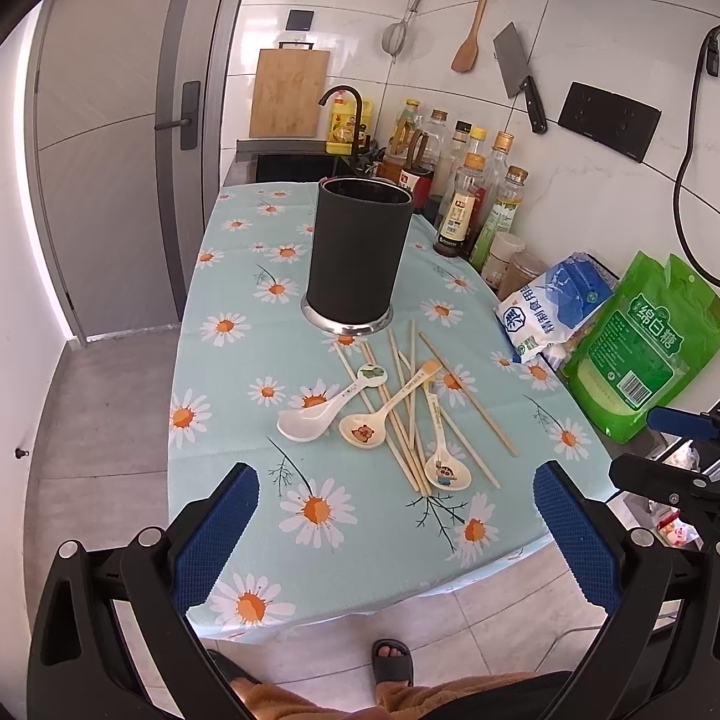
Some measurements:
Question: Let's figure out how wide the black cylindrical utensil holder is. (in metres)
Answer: 0.098 meters

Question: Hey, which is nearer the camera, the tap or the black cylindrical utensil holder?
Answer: the black cylindrical utensil holder

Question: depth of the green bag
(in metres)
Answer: 0.312 meters

